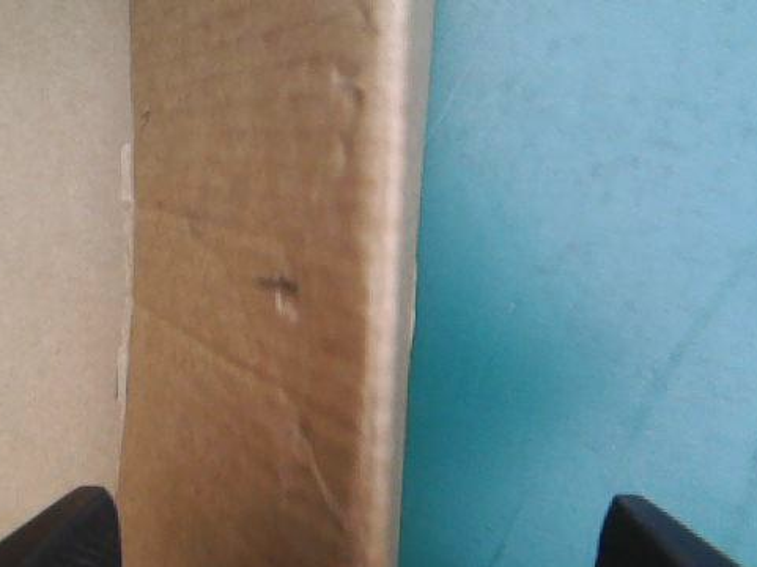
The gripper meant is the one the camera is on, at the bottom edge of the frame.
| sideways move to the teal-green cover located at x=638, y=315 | Right 70 mm. |
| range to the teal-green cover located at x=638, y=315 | 194 mm. |
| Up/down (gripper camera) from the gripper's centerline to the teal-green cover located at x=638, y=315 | Up. |
